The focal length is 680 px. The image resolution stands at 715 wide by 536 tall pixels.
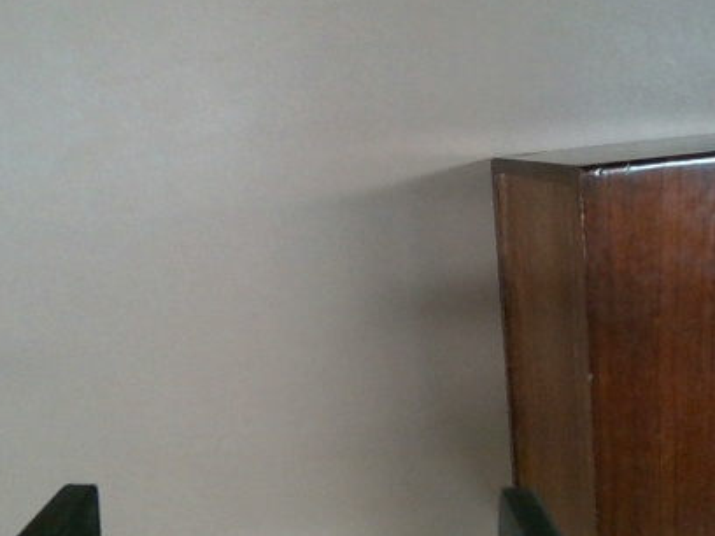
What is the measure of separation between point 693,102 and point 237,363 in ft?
1.427

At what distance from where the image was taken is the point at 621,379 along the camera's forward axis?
37.0 cm

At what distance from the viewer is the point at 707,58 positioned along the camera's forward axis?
548mm

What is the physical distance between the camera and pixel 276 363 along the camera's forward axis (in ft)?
1.919

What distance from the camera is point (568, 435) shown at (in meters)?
0.420

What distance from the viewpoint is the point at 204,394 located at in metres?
0.588

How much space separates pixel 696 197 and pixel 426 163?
0.791ft

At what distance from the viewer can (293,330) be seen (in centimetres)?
58.0

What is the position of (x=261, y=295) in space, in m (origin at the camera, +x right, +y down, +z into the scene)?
(-0.081, 0.023, 0.574)

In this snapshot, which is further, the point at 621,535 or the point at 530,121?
the point at 530,121

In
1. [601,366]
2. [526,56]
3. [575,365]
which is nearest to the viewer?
[601,366]

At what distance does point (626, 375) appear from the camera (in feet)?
1.213

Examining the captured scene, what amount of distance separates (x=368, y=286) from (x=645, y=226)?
0.263 m

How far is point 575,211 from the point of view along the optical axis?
365mm

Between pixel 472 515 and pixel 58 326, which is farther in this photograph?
pixel 472 515

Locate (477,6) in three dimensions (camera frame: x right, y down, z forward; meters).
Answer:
(0.095, -0.207, 0.537)

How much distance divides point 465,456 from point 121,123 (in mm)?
408

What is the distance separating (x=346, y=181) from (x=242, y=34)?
143mm

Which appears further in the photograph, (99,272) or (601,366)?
(99,272)

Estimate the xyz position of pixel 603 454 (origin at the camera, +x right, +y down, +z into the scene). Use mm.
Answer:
(136, 103, 377)

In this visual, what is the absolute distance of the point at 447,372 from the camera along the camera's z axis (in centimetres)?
58.9

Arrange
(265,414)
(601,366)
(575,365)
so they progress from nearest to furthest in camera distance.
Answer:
(601,366), (575,365), (265,414)

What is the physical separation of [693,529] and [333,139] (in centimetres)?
36.8
